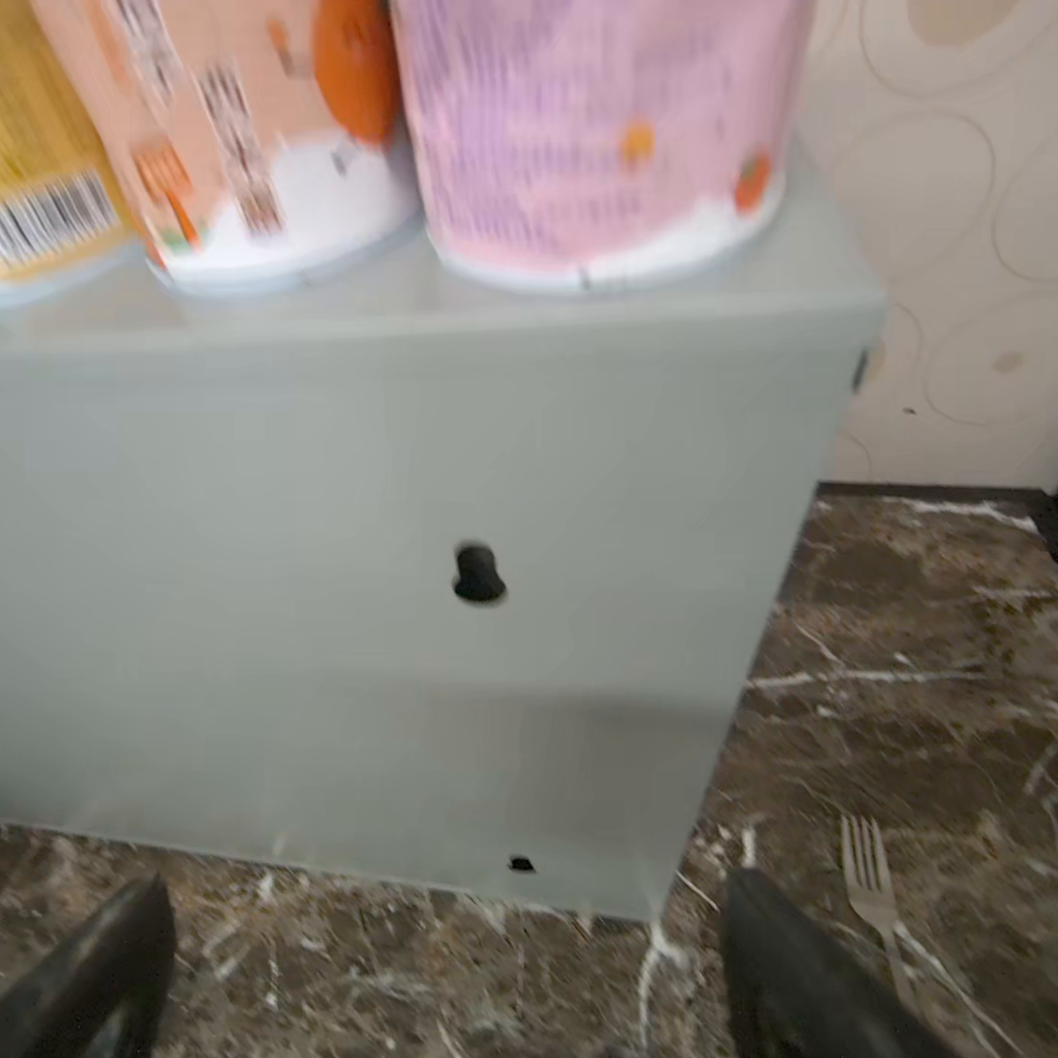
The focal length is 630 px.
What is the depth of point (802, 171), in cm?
12.6
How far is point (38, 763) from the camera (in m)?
0.343
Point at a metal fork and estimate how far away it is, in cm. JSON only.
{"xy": [869, 887], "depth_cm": 35.0}
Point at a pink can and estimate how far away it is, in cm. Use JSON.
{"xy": [597, 138], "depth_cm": 9.8}
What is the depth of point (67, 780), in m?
0.356
